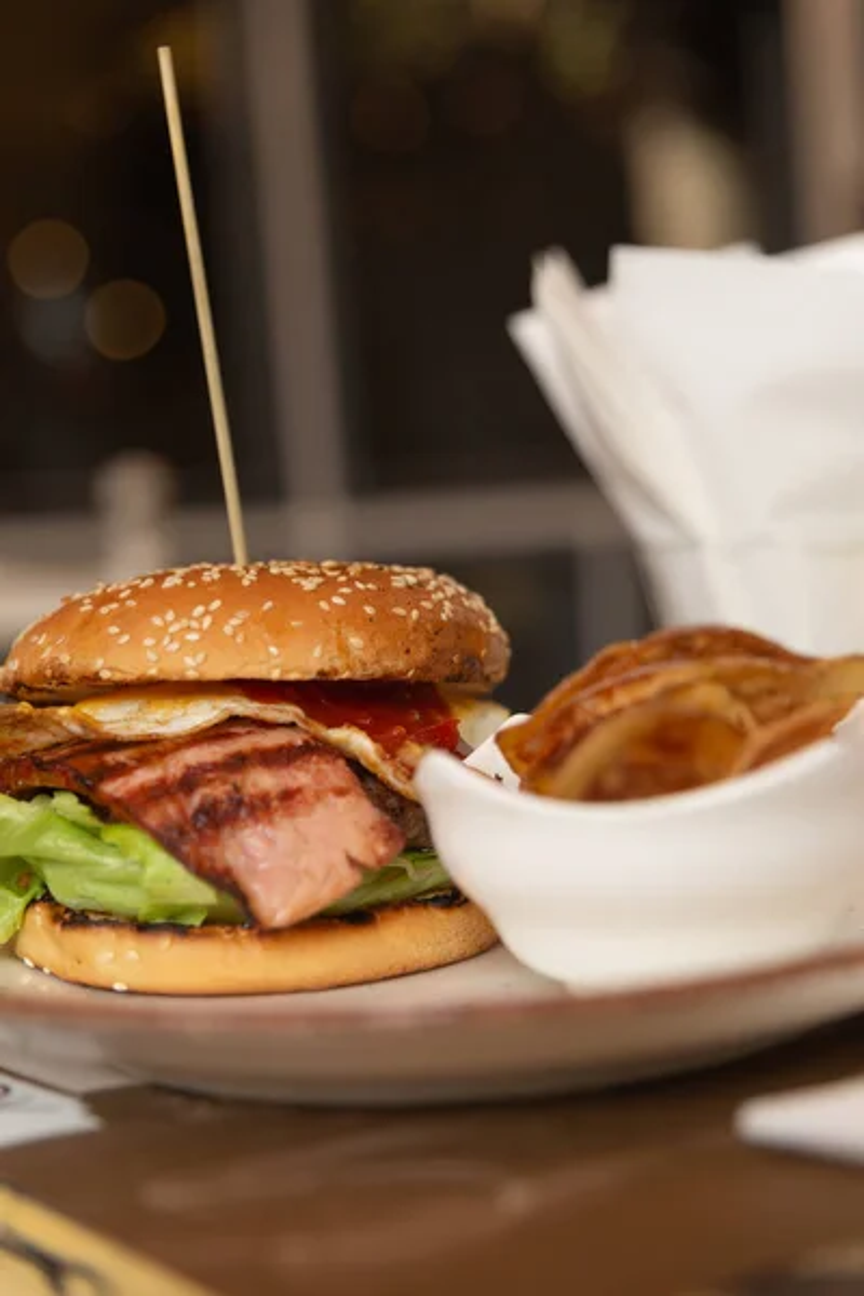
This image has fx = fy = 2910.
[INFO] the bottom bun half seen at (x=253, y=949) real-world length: 11 centimeters
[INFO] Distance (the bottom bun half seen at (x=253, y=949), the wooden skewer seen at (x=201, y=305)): 16 centimeters
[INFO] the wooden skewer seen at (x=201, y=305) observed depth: 70 centimeters
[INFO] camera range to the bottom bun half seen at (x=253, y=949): 65 centimeters
